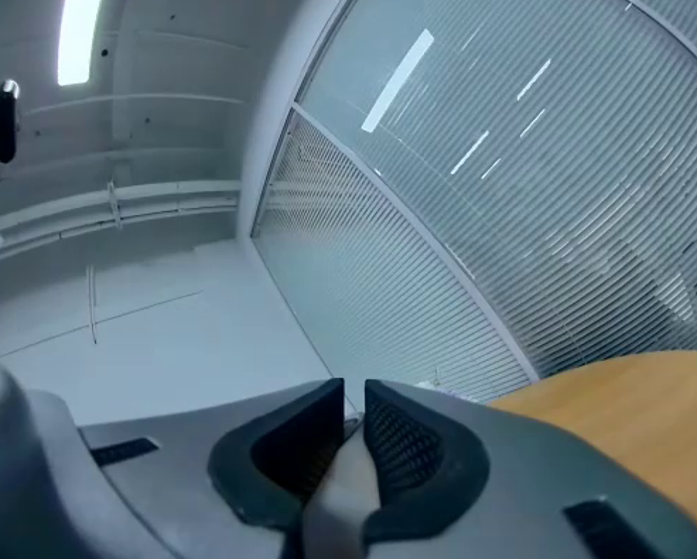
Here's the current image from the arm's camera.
Between point (430, 357) and point (320, 200), how far is it, in mm? -> 853
Which sits further from the lens, point (293, 188) or point (430, 357)? -> point (293, 188)
From where the camera stands, is point (279, 338) or point (468, 331) closer? -> point (468, 331)
For this image, determine the depth of point (178, 244). In mm, please. -> 1458
Pick the nearer of point (320, 200) and point (256, 169). -> point (320, 200)
From point (256, 169), how far is point (468, 331), in mm? -> 1527
